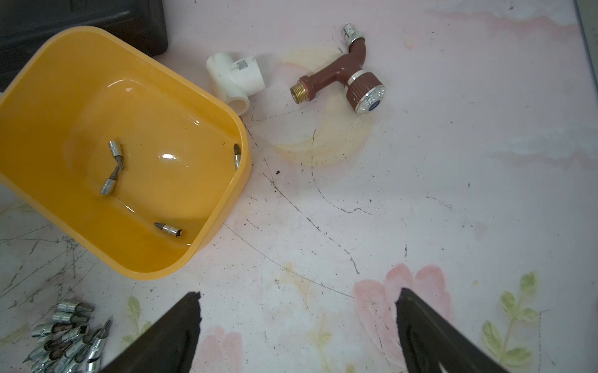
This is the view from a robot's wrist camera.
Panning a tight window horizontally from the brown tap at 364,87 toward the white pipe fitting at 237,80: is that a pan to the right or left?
left
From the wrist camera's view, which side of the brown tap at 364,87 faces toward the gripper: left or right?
left
